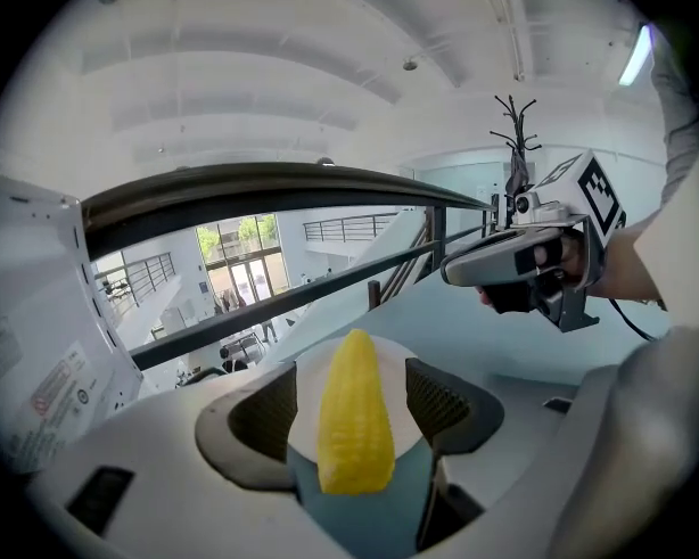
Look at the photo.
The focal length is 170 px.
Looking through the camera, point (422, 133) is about 2.91 metres away.
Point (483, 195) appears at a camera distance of 3.68 metres.
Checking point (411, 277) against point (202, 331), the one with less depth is point (202, 331).
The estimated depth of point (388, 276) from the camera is 3.06 metres.
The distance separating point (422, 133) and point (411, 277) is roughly 3.22 metres.
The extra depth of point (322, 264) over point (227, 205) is 7.54 metres.
